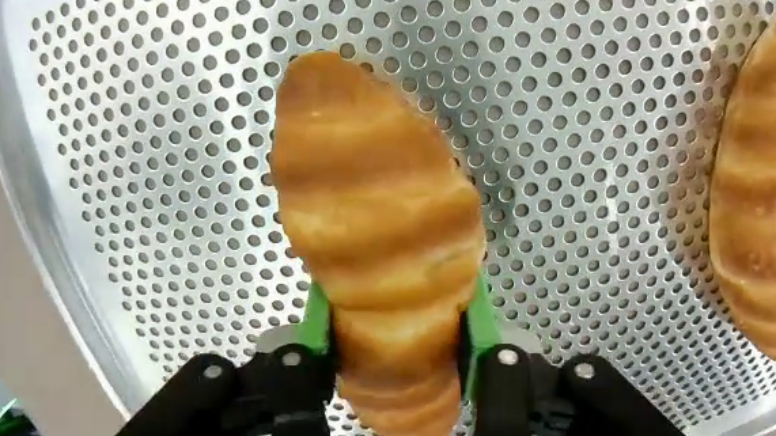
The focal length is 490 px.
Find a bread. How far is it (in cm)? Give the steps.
Location: (382, 219)
Edge pixels: (312, 272), (480, 214)
Span in pixels = sqrt((480 - 312)^2 + (272 - 214)^2) = 178 px
Physical span ≈ 4.5 cm
Depth = focal length * physical span / span in pixels = 490 * 4.5 / 178 = 12.4 cm
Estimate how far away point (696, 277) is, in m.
0.168
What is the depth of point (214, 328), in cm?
18.0
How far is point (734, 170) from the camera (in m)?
0.136
